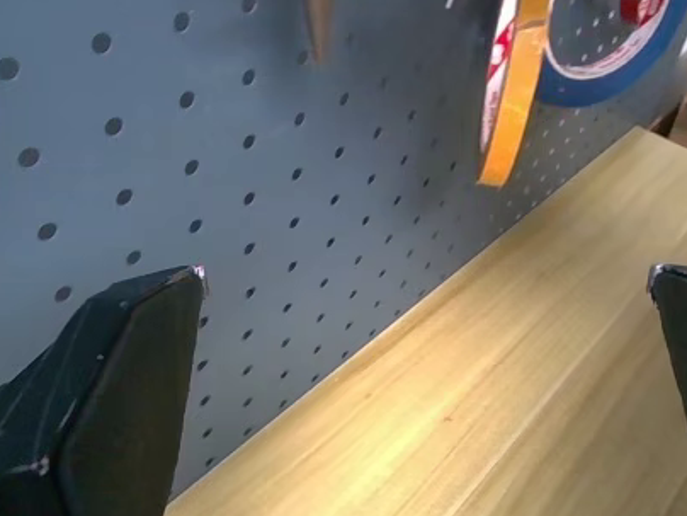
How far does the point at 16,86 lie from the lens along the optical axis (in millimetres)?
174

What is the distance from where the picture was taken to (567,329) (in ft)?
1.346

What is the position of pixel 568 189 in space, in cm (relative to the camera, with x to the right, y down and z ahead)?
(17.5, -5.3, 51.3)

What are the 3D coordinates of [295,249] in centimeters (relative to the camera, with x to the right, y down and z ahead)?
(-2.1, -0.4, 30.2)

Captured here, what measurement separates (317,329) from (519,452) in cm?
12.3

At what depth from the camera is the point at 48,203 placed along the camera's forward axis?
0.200m

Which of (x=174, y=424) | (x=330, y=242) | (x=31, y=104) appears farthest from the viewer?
(x=330, y=242)

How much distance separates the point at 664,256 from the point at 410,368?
214 mm

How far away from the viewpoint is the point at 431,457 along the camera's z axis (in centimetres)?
34.4

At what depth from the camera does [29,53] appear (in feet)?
0.562

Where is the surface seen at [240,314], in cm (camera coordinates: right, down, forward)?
(-4.4, 2.4, 29.7)

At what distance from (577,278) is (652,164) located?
6.64 inches

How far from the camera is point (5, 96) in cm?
17.3

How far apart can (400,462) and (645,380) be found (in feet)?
0.514

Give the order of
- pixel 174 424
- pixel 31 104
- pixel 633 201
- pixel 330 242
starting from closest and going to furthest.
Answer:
pixel 174 424, pixel 31 104, pixel 330 242, pixel 633 201

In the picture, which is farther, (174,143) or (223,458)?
(223,458)

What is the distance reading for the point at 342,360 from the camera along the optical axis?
0.381 m

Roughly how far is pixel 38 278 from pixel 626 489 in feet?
0.953

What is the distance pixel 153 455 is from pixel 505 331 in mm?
345

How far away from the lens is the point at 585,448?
0.352 metres

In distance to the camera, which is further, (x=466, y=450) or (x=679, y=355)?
(x=466, y=450)

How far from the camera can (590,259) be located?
17.91 inches

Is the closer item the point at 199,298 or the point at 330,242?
the point at 199,298
